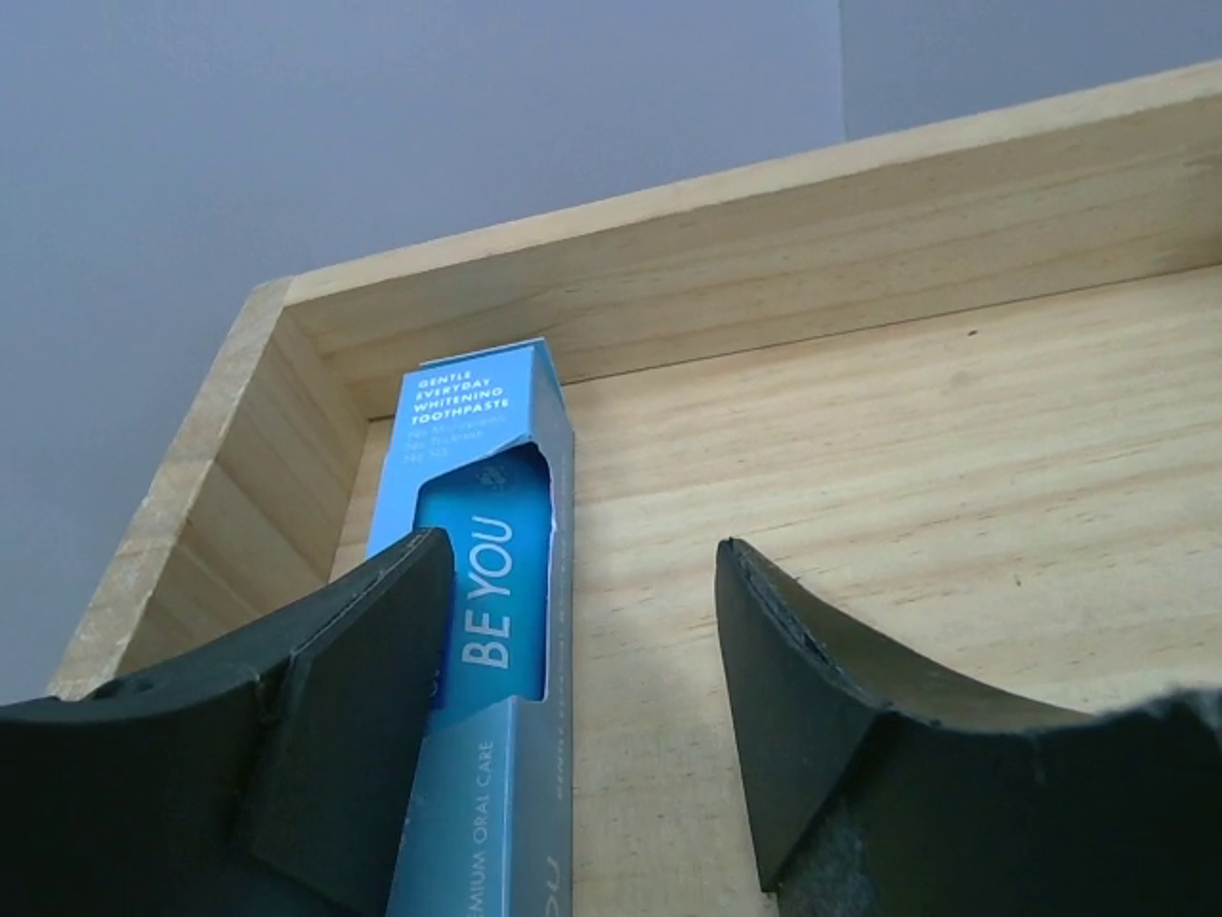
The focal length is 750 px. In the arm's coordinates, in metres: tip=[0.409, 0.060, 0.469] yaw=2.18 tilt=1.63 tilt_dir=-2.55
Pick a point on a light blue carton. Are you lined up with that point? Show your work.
Light blue carton: at (485, 851)
Where the gripper would land, going straight down: (615, 632)
Gap right in the image ≈ -0.013 m
Gap up in the image ≈ -0.054 m
Image right, in the arm's axes = (cos(yaw), sin(yaw)) = (cos(2.18), sin(2.18)) = (-0.572, 0.820)
Image up, in the arm's axes = (-sin(yaw), cos(yaw)) = (-0.820, -0.572)
Move = gap right × image right + gap up × image up = -0.013 × (-0.572, 0.820) + (-0.054) × (-0.820, -0.572) = (0.052, 0.020) m
New position = tip + move = (0.409, 0.060) + (0.052, 0.020) = (0.461, 0.080) m
Length of the move = √(0.052² + 0.020²) = 0.056 m
Lined up (within 0.02 m)? 0.056 ≥ 0.02, so no
